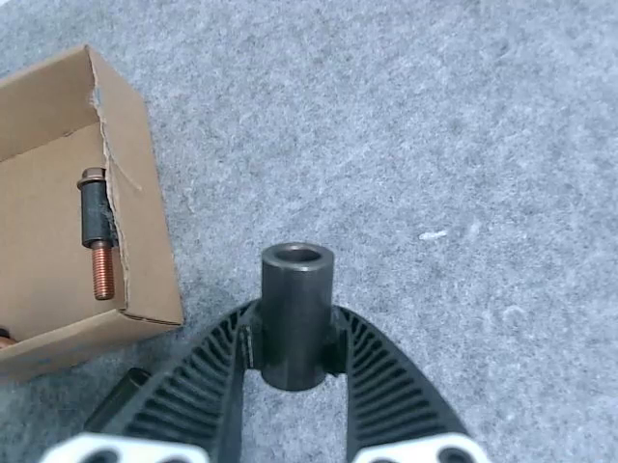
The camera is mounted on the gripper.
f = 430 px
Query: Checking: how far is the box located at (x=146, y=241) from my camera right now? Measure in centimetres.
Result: 21.4 centimetres.
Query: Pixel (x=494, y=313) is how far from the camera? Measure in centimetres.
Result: 19.5 centimetres.
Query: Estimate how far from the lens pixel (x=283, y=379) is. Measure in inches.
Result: 4.7 inches.
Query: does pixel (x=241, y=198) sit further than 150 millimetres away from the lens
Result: Yes.
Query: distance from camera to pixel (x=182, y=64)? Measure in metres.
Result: 0.277 metres.
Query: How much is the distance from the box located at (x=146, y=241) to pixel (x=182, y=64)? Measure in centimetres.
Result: 12.8 centimetres.
